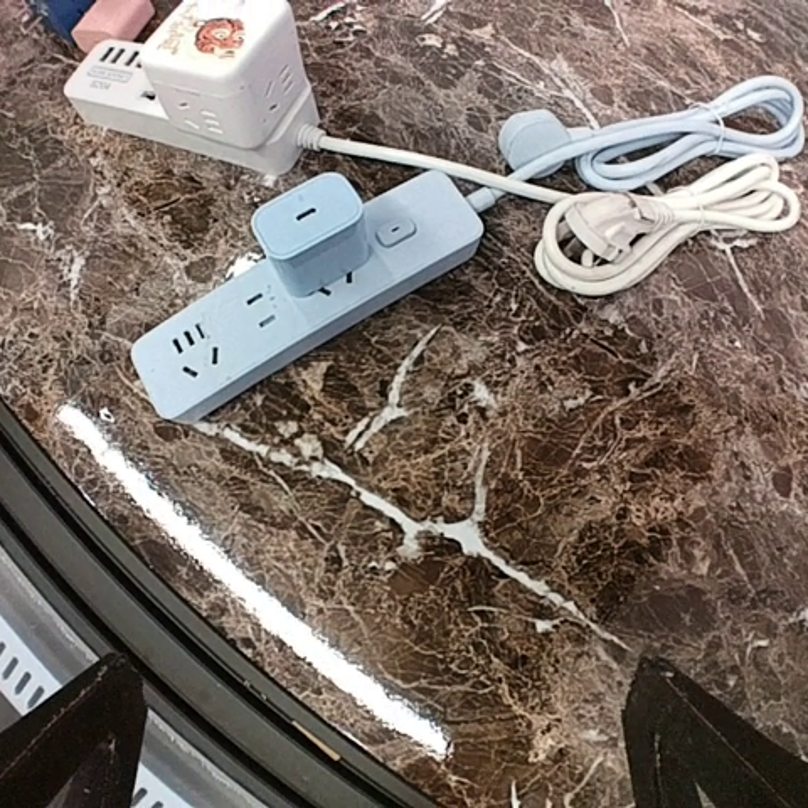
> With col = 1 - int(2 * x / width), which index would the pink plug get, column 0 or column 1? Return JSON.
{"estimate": "column 1"}
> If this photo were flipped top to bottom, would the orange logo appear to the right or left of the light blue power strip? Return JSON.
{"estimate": "left"}
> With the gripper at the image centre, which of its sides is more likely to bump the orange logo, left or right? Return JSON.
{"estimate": "left"}
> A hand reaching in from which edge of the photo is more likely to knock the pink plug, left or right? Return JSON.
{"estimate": "left"}
